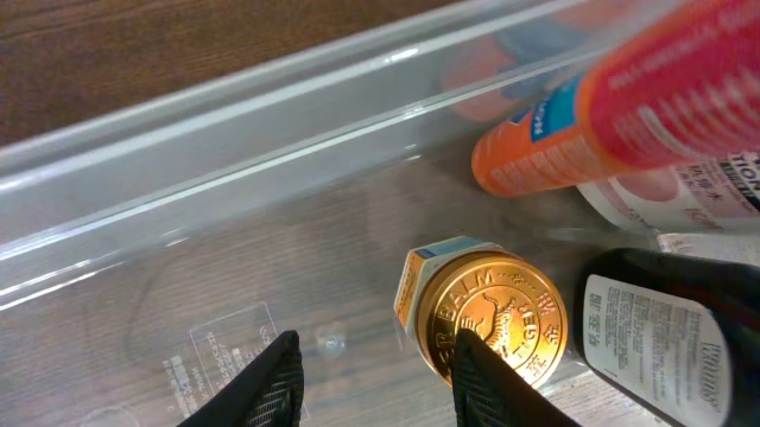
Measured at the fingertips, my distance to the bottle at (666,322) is 9.1 centimetres.
